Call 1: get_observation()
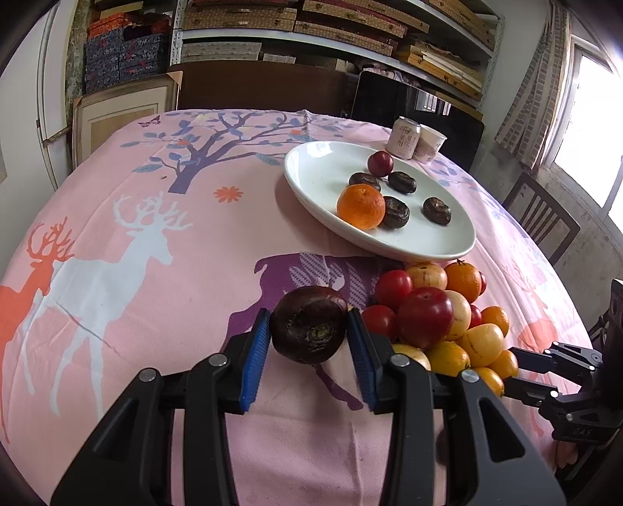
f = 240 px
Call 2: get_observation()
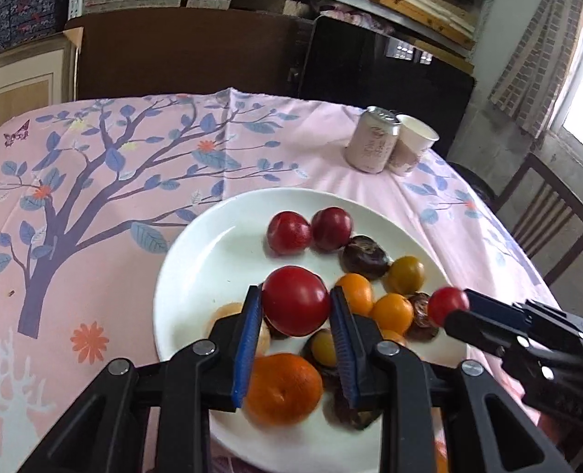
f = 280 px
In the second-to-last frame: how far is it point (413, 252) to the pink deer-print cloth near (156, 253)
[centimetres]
~21.6 cm

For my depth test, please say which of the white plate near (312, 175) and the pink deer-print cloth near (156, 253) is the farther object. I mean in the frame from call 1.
The white plate

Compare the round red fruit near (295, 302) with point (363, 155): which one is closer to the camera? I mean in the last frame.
The round red fruit near (295, 302)

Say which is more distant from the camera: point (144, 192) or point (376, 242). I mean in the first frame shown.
Point (144, 192)

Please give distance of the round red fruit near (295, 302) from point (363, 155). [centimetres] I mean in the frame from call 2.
~33.6 cm

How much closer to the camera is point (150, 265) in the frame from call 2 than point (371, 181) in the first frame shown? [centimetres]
6.3 cm

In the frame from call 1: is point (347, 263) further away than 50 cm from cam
No

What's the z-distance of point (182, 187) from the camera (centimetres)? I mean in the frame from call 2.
~29.7 cm

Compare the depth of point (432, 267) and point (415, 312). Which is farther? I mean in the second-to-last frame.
Point (432, 267)

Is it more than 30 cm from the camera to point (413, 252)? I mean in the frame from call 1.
No

